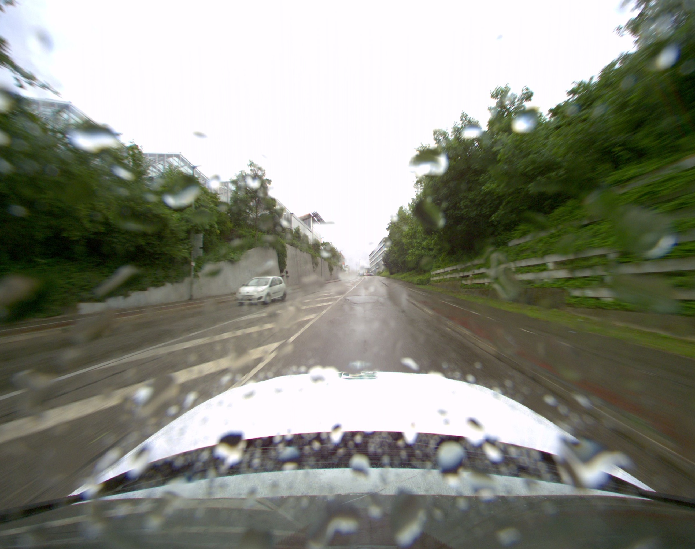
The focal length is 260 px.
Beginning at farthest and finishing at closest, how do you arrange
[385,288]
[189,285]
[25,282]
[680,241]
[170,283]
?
[385,288]
[189,285]
[170,283]
[25,282]
[680,241]

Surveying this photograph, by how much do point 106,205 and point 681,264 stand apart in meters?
18.2

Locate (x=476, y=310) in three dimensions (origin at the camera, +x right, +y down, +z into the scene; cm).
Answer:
(443, 131, 926)

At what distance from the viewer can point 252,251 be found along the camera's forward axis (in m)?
24.2

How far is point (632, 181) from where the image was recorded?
697cm

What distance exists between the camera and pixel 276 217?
24717mm

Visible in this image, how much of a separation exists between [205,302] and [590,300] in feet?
50.5

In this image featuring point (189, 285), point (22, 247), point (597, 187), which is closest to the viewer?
point (597, 187)

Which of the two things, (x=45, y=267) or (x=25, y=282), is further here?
(x=45, y=267)

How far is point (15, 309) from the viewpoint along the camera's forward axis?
28.9ft

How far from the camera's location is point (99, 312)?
1078cm

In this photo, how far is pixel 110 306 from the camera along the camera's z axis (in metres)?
11.2

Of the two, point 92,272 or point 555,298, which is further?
point 92,272

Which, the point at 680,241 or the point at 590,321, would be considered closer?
the point at 680,241

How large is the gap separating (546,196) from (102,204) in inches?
719

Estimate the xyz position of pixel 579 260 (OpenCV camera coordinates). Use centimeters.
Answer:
(696, -37, 798)

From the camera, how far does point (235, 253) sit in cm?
2184

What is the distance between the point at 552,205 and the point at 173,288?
63.2 ft

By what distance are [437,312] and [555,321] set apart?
3217mm

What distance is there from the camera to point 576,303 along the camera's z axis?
7717 millimetres

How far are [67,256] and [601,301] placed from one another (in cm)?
1880

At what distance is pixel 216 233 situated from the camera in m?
21.9

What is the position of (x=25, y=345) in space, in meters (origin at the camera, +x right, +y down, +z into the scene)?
(-7.59, 1.66, 6.02)
